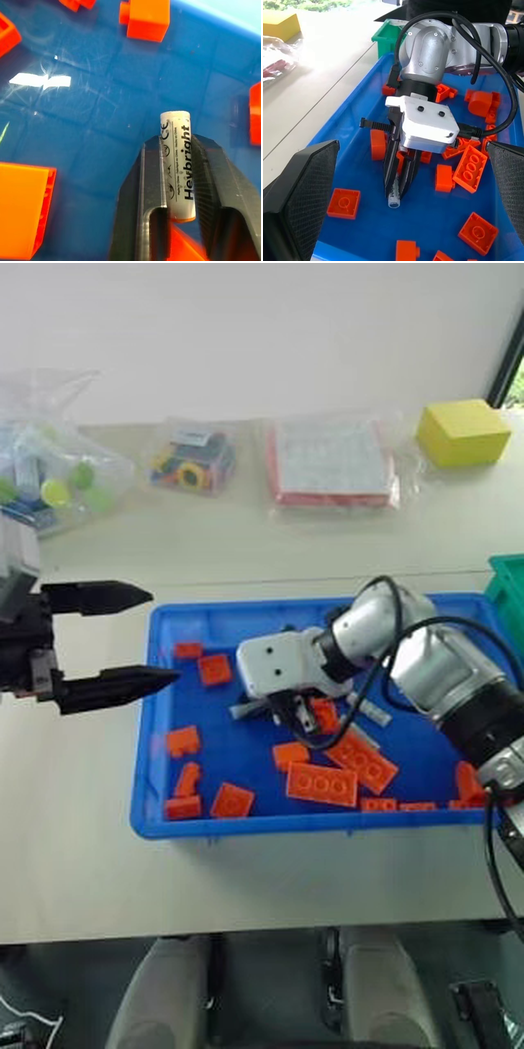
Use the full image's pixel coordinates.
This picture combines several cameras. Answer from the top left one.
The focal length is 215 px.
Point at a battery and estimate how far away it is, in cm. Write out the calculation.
Location: (177, 163)
Opposite edges: (174, 111), (180, 221)
Size in pixels = √((180 - 174)² + (221 - 111)²) = 110 px
Physical size ≈ 4.9 cm
Depth = focal length × physical size / size in pixels = 215 × 4.9 / 110 = 9.6 cm
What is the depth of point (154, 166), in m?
0.077
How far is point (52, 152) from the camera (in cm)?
11.4
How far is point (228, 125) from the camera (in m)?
0.134
